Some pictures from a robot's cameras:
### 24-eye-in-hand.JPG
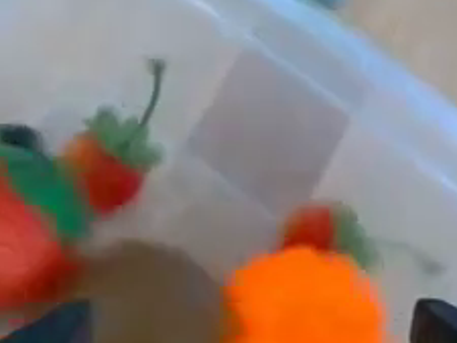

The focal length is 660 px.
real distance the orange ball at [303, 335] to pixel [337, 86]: 12.6 centimetres.
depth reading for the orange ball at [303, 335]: 18.4 centimetres.
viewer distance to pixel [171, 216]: 24.0 centimetres.
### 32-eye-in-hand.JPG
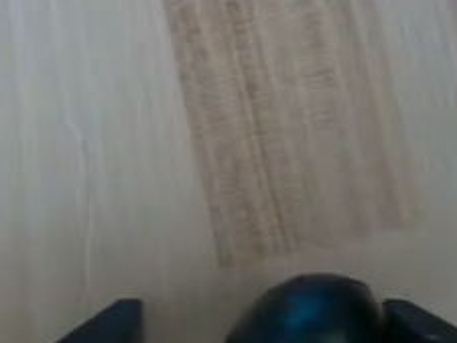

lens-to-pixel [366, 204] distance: 12.1 centimetres.
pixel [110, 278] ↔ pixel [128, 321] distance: 2.5 centimetres.
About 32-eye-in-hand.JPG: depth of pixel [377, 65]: 12.3 centimetres.
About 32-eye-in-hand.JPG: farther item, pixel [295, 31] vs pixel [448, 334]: Pixel [295, 31].
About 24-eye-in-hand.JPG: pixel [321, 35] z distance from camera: 26.7 centimetres.
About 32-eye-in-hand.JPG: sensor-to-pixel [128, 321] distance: 9.5 centimetres.
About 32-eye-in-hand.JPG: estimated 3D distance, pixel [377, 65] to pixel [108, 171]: 5.3 centimetres.
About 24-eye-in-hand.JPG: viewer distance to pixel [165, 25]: 26.9 centimetres.
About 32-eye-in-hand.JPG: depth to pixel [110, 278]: 11.9 centimetres.
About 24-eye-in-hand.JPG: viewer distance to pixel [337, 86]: 27.7 centimetres.
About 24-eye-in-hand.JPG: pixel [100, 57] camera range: 25.6 centimetres.
